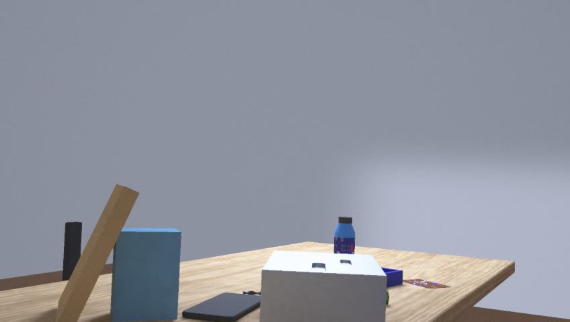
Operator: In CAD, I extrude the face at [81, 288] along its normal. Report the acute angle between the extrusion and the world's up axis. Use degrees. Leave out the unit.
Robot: 90
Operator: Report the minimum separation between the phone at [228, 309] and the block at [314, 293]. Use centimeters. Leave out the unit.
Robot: 1
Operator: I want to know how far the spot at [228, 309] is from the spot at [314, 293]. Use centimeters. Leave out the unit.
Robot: 16
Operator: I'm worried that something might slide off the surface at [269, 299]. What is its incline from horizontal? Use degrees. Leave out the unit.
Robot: 90
